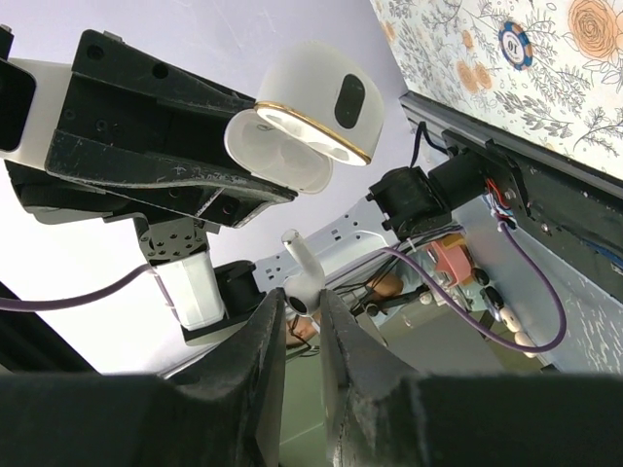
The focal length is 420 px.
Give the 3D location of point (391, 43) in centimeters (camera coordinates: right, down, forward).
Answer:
(12.7, -30.1, 66.8)

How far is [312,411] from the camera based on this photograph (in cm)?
350.1

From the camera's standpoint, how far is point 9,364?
1997 millimetres

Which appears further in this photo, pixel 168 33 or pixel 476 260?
pixel 476 260

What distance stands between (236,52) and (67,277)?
591 mm

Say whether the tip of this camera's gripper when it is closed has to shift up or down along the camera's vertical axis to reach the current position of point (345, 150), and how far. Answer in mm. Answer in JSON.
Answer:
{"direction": "up", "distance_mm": 51}

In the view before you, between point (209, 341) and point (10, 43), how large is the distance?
0.42 meters

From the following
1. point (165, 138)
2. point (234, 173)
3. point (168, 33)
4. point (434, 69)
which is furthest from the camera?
point (168, 33)

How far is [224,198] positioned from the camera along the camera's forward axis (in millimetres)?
231

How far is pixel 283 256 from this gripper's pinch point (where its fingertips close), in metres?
0.42

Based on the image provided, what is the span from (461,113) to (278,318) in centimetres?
51.7

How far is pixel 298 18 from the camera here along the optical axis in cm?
73.4

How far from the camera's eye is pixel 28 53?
697 millimetres

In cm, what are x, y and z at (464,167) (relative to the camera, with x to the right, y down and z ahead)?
(19.8, -8.5, 54.6)

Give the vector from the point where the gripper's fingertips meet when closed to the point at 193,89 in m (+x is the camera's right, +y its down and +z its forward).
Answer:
(-0.052, -0.086, 0.045)

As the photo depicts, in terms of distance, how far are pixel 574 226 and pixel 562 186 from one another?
0.154 feet

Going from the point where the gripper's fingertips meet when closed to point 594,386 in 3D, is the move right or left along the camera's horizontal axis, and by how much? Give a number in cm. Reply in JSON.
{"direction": "right", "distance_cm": 2.5}

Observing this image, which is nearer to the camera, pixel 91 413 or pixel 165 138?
pixel 91 413

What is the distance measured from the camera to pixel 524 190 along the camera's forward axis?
475mm

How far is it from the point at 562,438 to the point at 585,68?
1.059 ft

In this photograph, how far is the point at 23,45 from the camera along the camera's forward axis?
691mm

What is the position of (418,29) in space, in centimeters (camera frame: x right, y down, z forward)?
(13.3, -25.4, 52.7)

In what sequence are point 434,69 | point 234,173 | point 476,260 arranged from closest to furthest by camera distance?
point 234,173 → point 434,69 → point 476,260

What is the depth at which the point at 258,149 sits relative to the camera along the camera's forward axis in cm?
16.3

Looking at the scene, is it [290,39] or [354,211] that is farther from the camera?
[290,39]

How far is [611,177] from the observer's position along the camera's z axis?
1.058 feet

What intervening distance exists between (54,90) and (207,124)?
0.08 meters
